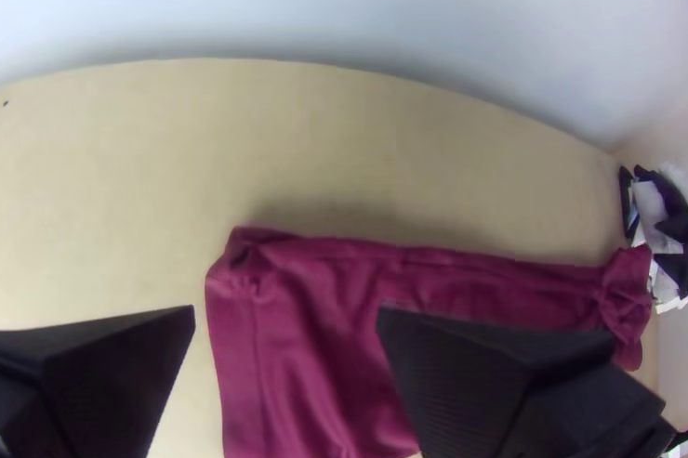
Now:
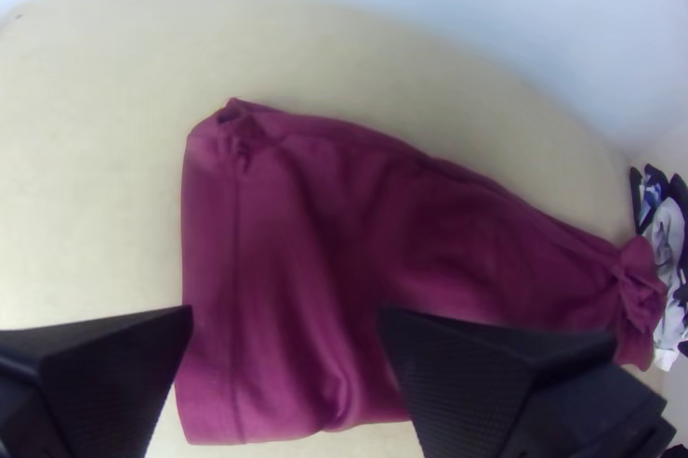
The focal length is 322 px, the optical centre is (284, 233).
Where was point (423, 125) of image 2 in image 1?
[410, 199]
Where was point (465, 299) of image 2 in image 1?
hidden
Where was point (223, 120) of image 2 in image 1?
[235, 263]
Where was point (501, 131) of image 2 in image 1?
[486, 179]
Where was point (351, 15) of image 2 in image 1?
[338, 76]
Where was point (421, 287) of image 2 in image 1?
hidden
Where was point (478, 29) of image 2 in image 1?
[463, 53]
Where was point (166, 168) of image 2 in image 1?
[187, 287]
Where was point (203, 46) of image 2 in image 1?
[197, 145]
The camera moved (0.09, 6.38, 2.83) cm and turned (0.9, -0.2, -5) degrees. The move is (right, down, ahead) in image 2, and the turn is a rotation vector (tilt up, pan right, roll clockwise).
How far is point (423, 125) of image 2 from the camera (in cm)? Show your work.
In image 1: (410, 199)
Lens distortion: too large to triangulate
Depth: about 20.8 cm
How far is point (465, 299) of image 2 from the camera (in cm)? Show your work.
In image 1: hidden, so can't triangulate
Depth: about 14.7 cm
